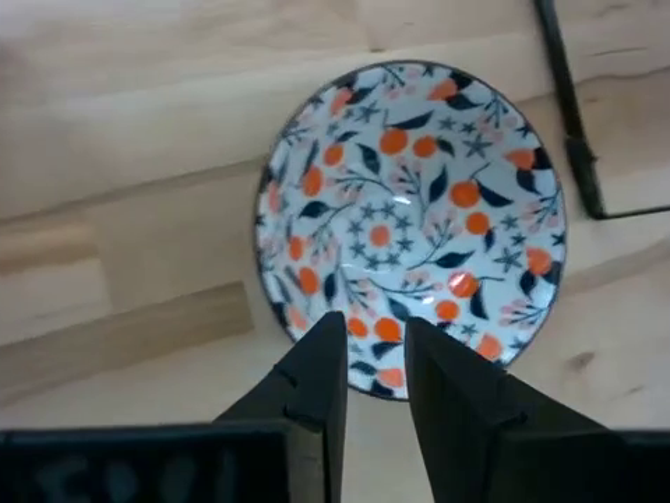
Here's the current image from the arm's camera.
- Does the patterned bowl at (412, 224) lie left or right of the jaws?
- Right.
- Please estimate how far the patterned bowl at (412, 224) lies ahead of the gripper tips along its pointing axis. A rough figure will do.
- Roughly 0.11 m.
